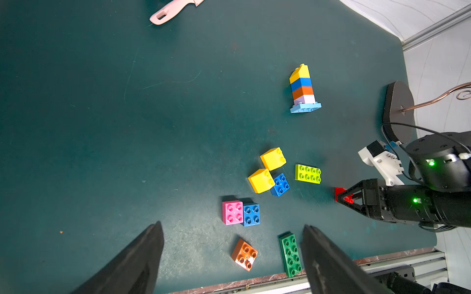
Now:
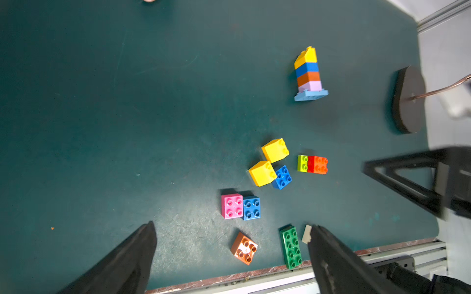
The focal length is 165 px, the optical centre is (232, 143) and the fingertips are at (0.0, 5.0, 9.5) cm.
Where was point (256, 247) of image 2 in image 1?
[256, 253]
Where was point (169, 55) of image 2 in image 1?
[175, 71]
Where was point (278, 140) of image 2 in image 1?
[275, 149]
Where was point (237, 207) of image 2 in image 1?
[237, 213]
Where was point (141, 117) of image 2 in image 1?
[148, 128]
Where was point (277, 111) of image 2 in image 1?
[274, 122]
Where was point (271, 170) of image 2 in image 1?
[270, 177]
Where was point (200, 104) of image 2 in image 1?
[203, 115]
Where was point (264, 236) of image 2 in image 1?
[264, 243]
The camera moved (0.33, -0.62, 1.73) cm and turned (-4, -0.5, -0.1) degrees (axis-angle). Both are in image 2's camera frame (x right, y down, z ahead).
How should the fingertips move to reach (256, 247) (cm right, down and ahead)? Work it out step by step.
In image 1: (256, 253)
Lens distortion: small
Corrected for the turn = (256, 253) rotated by (4, 0.5, 0.1) degrees = (256, 237)
Parallax in y = 237 − 247 = -10 px
Pixels from centre = 237 − 143 = 94 px
Depth = (focal length × move down − pixels from centre × move ahead) ÷ parallax = (165 × (-0.62) − 94 × 1.73) ÷ (-10) = (-102.3 − 162.62) ÷ (-10) = -264.92 ÷ (-10) = 26.5 cm
Right of the camera ≈ 3.8 cm
Down from the camera ≈ 15.7 cm
From the fingertips = (right, down, depth) − fingertips = (3.8, 15.7, 26.5) − (0.0, 5.0, 9.5) = (3.8, 10.7, 17.0) cm
Between the fingers? no
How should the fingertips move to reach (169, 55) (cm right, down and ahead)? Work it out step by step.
In image 1: (175, 71)
Lens distortion: small
Corrected for the turn = (175, 71) rotated by (4, 0.5, 0.1) degrees = (175, 57)
Parallax in x = 175 − 169 = 6 px, too small to triangulate
Depth ≈ 25.8 cm
Right of the camera ≈ -9.9 cm
Down from the camera ≈ -12.9 cm
From the fingertips = (right, down, depth) − fingertips = (-9.9, -12.9, 25.8) − (0.0, 5.0, 9.5) = (-9.9, -17.9, 16.3) cm
Between the fingers? no
